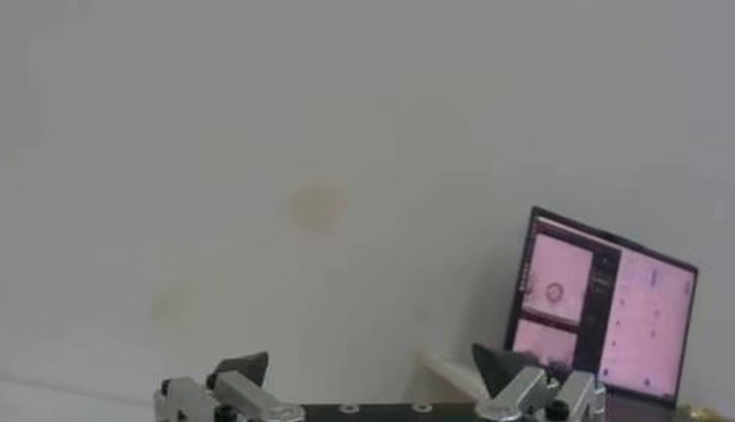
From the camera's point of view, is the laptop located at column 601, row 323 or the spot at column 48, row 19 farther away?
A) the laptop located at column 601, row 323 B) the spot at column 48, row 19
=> A) the laptop located at column 601, row 323
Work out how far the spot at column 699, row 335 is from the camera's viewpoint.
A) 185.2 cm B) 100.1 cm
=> B) 100.1 cm
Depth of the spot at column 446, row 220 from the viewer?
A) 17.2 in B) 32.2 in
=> B) 32.2 in
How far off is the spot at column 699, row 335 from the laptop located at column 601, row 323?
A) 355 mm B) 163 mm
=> A) 355 mm
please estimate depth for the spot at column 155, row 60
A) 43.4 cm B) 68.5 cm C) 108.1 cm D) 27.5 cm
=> B) 68.5 cm
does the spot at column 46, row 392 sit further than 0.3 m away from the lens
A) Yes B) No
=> A) Yes
